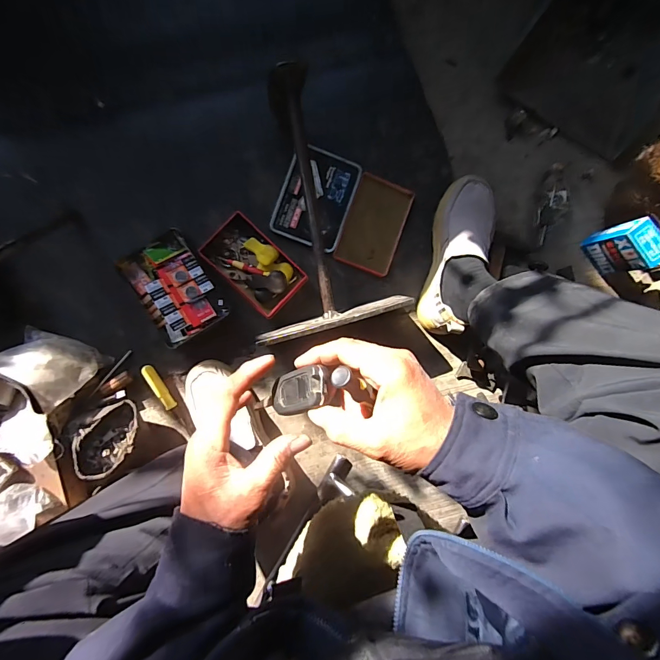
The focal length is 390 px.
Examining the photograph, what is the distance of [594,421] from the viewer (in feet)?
1.12

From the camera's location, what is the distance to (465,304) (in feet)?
1.92

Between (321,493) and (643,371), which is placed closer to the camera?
(643,371)

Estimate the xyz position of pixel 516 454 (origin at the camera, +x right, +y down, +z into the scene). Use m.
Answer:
(0.134, 0.089, 0.277)

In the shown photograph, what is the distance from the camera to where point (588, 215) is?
0.72m

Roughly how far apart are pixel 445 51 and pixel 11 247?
74.3 centimetres

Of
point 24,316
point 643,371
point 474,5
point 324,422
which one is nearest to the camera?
point 324,422

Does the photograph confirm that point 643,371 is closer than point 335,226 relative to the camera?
Yes

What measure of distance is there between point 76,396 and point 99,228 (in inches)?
10.33

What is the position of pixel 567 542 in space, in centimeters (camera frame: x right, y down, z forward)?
(15.2, 13.6, 24.7)

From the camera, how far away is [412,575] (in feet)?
1.09

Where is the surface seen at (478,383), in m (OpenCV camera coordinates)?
(0.269, 0.097, 0.699)

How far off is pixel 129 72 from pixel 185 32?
0.11m

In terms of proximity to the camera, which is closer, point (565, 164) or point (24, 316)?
point (24, 316)

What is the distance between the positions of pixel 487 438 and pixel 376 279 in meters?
0.43

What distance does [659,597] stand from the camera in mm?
205

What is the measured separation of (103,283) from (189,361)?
18.3 cm

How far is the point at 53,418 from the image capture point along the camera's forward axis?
533 millimetres

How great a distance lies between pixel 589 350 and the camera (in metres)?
0.39

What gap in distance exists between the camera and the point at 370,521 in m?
0.44

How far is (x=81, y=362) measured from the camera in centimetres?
57.9

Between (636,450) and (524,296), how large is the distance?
244 millimetres

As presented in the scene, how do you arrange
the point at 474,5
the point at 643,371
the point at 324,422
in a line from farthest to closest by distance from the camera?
the point at 474,5, the point at 643,371, the point at 324,422
